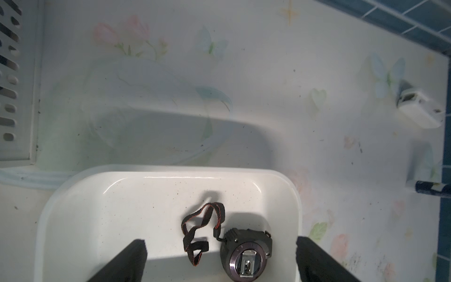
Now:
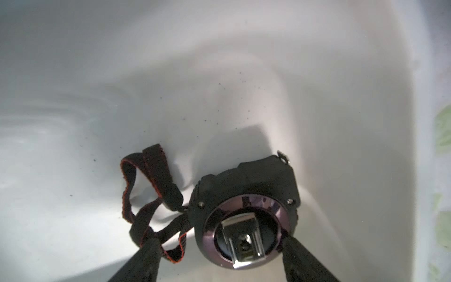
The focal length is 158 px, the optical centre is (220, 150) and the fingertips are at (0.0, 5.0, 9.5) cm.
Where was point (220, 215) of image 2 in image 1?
[243, 248]
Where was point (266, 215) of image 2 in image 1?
[258, 255]
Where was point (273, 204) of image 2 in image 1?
[262, 252]
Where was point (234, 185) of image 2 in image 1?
[250, 237]
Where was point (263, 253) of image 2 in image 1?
[252, 273]
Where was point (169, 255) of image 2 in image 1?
[194, 260]
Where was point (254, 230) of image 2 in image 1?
[252, 260]
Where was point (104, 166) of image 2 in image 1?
[179, 198]
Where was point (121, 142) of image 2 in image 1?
[194, 190]
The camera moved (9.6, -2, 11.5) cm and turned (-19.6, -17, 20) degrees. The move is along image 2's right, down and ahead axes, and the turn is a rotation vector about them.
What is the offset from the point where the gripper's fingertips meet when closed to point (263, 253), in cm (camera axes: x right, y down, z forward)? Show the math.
In image 1: (252, 273)
Lens distortion: small, but non-square pixels can throw off triangulation
Depth ≈ 8.5 cm
Right of the camera ≈ 2.3 cm
Down from the camera ≈ 5.2 cm
Offset = (right, down, depth) - fingertips = (2.3, 5.2, 8.5) - (0.0, 5.0, 9.5) = (2.3, 0.2, -1.0) cm
Is that point where the fingertips would close? maybe
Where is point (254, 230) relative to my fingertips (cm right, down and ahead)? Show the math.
In image 1: (252, 260)
Lens distortion: small, but non-square pixels can throw off triangulation
Depth ≈ 8.4 cm
Right of the camera ≈ 1.8 cm
Down from the camera ≈ 3.9 cm
Offset = (right, down, depth) - fingertips = (1.8, 3.9, 8.4) - (0.0, 5.0, 9.5) = (1.8, -1.1, -1.1) cm
Is that point where the fingertips would close? maybe
